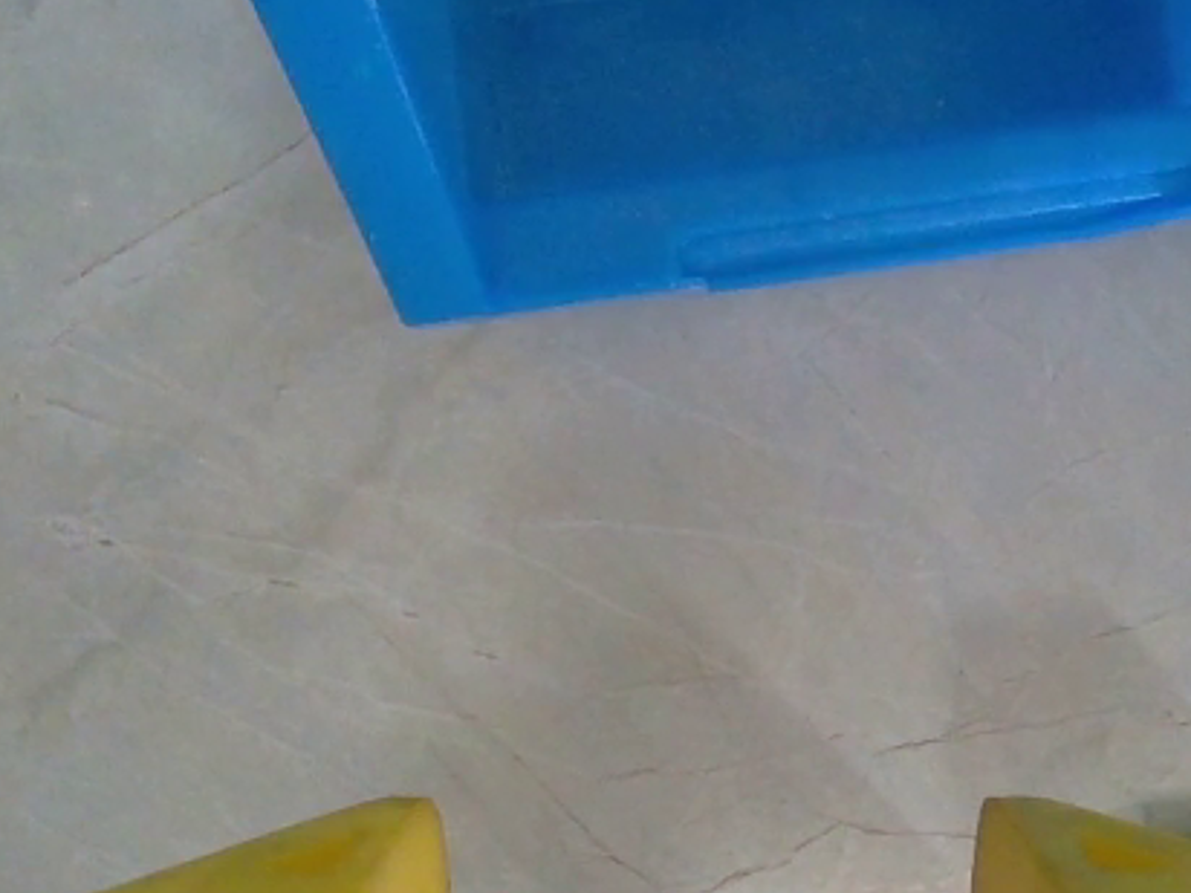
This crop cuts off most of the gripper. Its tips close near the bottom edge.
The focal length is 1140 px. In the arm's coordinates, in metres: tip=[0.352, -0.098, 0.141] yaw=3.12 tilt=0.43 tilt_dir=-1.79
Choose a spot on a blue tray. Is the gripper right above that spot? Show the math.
Blue tray: pixel (637, 10)
Where the gripper would land: (648, 600)
Gap right in the image ≈ -0.001 m
Gap up in the image ≈ 0.108 m
Image right, in the arm's axes = (cos(yaw), sin(yaw)) = (cos(3.12), sin(3.12)) = (-1.000, 0.022)
Image up, in the arm's axes = (-sin(yaw), cos(yaw)) = (-0.022, -1.000)
Move = gap right × image right + gap up × image up = -0.001 × (-1.000, 0.022) + 0.108 × (-0.022, -1.000) = (-0.001, -0.108) m
New position = tip + move = (0.352, -0.098) + (-0.001, -0.108) = (0.351, -0.206) m
Distance to move = √((-0.001)² + (-0.108)²) = 0.108 m
Lined up (within 0.02 m)? 0.108 ≥ 0.02, so no
